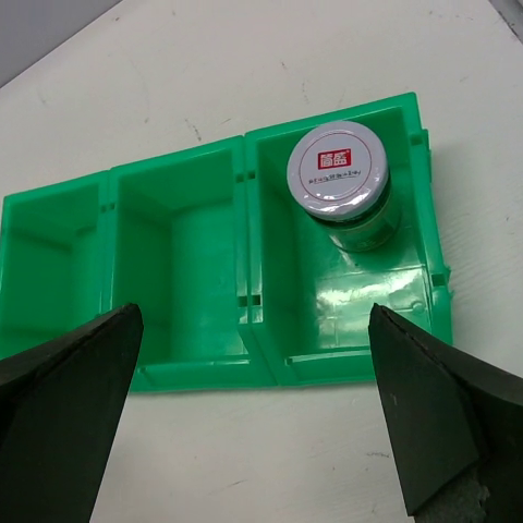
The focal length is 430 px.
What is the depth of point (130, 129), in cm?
45.6
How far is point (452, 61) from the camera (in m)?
0.346
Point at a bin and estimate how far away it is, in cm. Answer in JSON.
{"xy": [185, 375], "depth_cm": 32.6}
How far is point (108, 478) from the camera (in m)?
0.376
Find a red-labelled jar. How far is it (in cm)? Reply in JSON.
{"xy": [340, 175], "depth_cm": 25.3}
